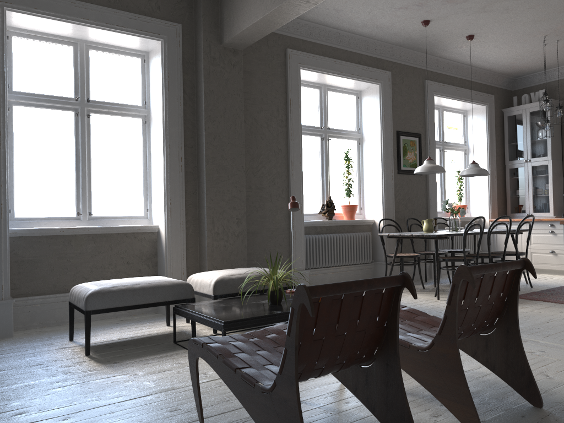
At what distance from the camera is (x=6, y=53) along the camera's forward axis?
4469 millimetres

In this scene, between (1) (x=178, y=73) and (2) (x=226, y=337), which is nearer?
(2) (x=226, y=337)

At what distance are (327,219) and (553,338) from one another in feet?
10.9

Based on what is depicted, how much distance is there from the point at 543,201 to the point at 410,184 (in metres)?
2.50

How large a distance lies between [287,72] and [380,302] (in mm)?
4439

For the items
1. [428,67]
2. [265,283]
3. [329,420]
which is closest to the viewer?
[329,420]

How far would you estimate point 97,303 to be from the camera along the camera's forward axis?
3484mm

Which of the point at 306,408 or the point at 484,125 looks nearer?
the point at 306,408

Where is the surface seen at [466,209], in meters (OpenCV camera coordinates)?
(2.85, -0.03, 8.50)

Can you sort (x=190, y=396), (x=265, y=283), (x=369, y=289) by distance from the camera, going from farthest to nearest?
(x=265, y=283), (x=190, y=396), (x=369, y=289)

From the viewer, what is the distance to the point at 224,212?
16.7 ft

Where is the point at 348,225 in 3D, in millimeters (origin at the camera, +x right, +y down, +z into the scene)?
(625, 192, 6652)

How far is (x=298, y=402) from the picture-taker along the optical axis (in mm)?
1614

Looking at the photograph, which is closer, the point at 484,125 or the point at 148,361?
the point at 148,361

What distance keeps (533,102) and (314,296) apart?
25.1 feet

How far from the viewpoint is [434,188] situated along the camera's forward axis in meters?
7.36

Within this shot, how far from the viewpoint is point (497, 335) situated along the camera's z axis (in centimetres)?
250

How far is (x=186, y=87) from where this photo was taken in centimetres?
509

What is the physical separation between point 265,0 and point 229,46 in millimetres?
898

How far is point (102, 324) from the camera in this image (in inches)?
177

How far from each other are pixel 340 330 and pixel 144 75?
4.33 meters

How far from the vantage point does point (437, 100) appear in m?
7.74

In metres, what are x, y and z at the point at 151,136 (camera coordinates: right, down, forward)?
(-1.62, -0.80, 5.21)
